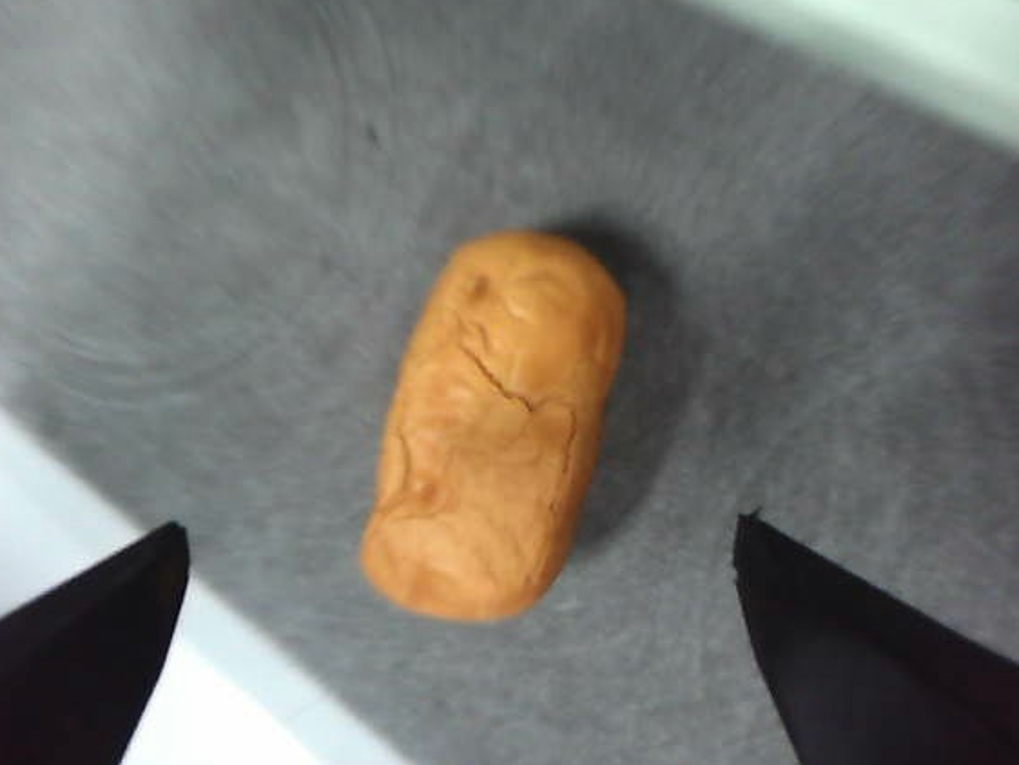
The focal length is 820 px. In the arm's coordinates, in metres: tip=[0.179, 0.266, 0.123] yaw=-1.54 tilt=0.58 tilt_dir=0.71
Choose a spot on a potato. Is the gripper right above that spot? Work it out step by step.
Potato: at (495, 425)
Spot straight below the gripper: (557, 509)
Error right in the image ≈ -0.011 m
Error up in the image ≈ 0.017 m
Image right, in the arm's axes = (cos(yaw), sin(yaw)) = (cos(-1.54), sin(-1.54)) = (0.031, -1.000)
Image up, in the arm's axes = (-sin(yaw), cos(yaw)) = (1.000, 0.031)
Move = error right · image right + error up · image up = -0.011 · (0.031, -1.000) + 0.017 · (1.000, 0.031) = (0.017, 0.012) m
Target = tip + move = (0.179, 0.266) + (0.017, 0.012) = (0.196, 0.278) m
Length of the move = √(0.017² + 0.012²) = 0.021 m
Lined up (within 0.02 m)? 0.021 ≥ 0.02, so no
